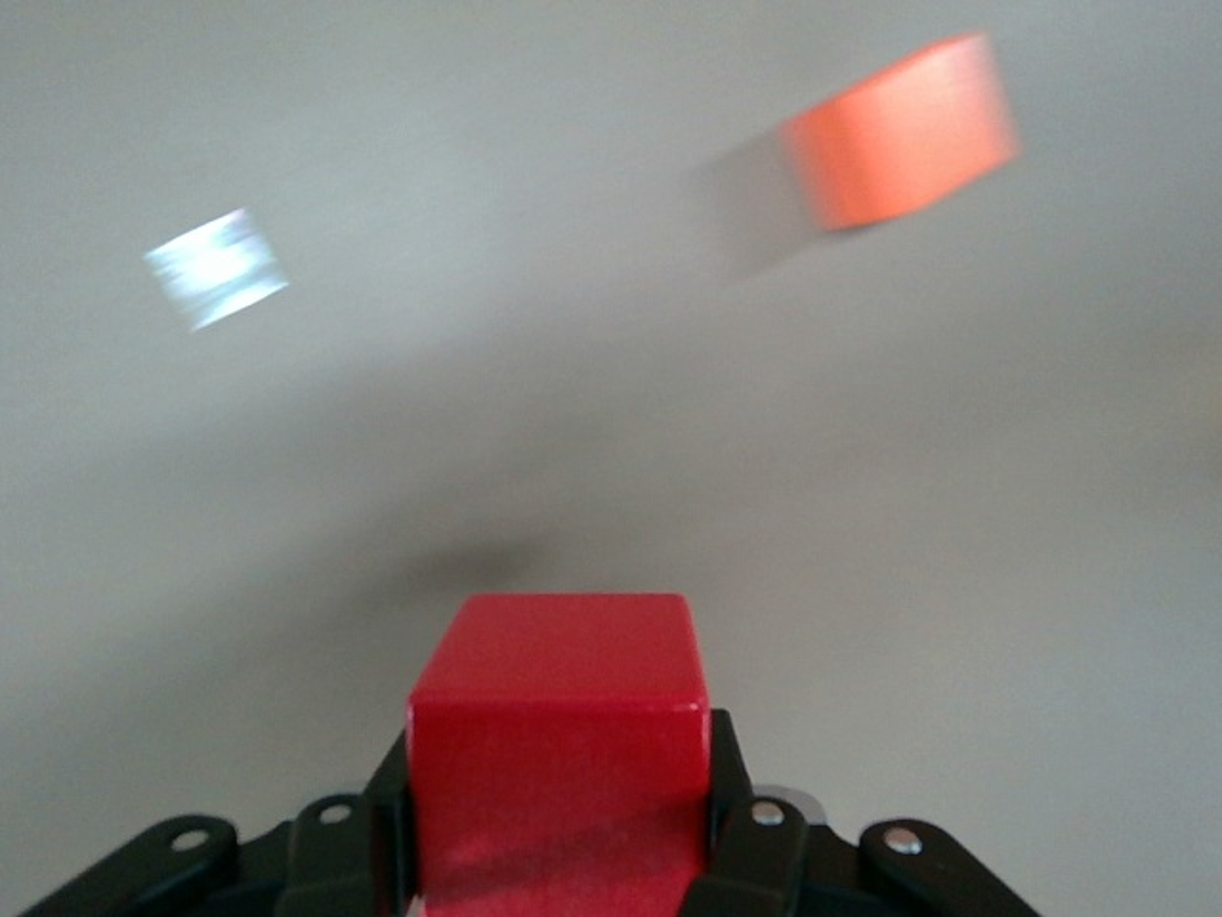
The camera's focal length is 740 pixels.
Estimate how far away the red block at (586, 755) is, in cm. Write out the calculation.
Real size ≈ 5.0 cm
Edges: (409, 755), (707, 755)
Size in the image = 707 - 409 = 298 px
Depth = focal length * real size / size in the image = 740 * 5.0 / 298 = 12.4 cm
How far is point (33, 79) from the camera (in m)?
0.24
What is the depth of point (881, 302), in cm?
33.6
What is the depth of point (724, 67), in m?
0.30
